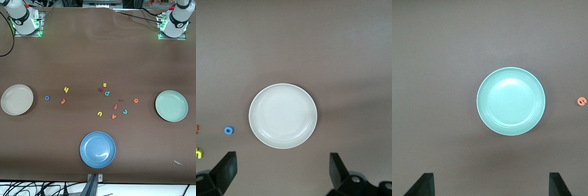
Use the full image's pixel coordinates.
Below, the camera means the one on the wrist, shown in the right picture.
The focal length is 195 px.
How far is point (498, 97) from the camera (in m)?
0.576
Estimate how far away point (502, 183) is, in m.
0.607
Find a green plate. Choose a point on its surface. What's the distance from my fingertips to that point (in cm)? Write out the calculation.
Where the fingertips would meet: at (492, 176), depth ≈ 16.4 cm
Green plate: at (511, 101), depth ≈ 57.7 cm
Ahead = object depth − fingertip depth = 57.7 − 16.4 = 41.3 cm
Right of the fingertips ≈ 3.0 cm
Down from the fingertips ≈ -6.8 cm
Distance = √(ahead² + right² + down²) = √(41.3² + 3.0² + (-6.8)²) = 42.0 cm
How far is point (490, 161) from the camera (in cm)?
60.1
